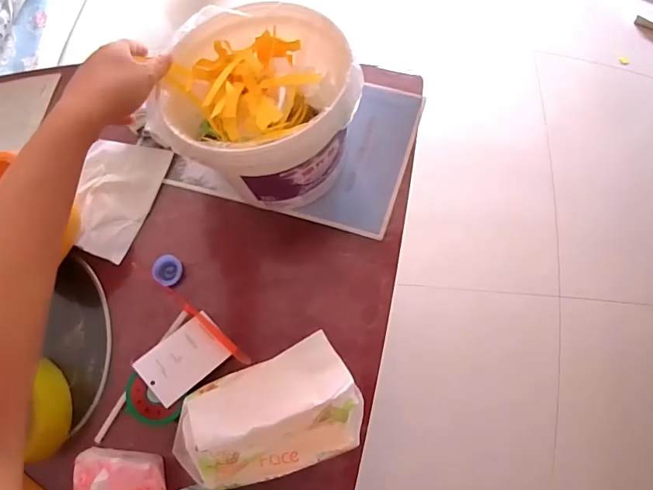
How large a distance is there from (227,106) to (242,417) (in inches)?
9.64

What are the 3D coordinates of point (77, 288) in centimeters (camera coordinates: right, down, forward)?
(-27.6, 4.1, 48.3)

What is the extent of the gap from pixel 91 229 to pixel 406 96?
1.234 ft

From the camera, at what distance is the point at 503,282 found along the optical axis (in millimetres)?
1145

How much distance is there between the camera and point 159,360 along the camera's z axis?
1.396ft

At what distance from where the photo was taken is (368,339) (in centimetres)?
43.9

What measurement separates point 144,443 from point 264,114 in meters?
0.33

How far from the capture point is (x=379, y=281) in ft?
1.50

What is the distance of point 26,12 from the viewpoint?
1.15 metres

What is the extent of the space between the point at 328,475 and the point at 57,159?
34.5cm

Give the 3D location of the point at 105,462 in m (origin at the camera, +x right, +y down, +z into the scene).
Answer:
(-0.210, 0.199, 0.385)

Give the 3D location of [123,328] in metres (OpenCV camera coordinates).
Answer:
(-0.214, 0.082, 0.468)

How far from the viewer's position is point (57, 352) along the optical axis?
1.532ft

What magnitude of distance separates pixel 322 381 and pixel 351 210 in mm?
185

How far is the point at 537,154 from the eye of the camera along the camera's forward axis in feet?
4.04

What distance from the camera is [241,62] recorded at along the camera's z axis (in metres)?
0.40

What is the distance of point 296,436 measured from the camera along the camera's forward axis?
1.247ft

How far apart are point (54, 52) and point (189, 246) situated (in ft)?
4.42
